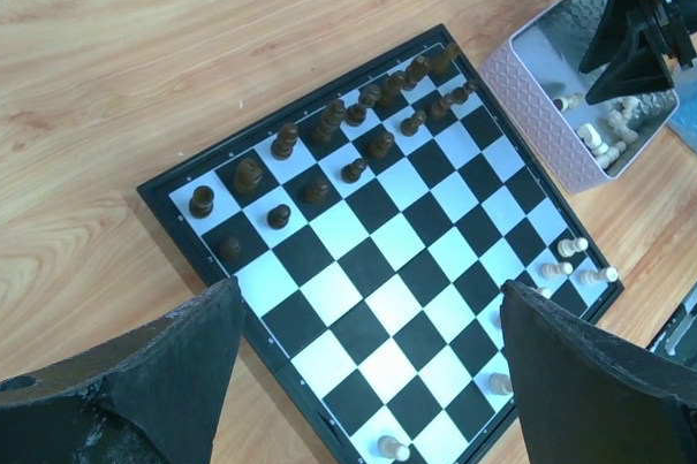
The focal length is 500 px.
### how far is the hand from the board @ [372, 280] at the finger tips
Distance from the claw tips to the board is estimated at 240 mm.

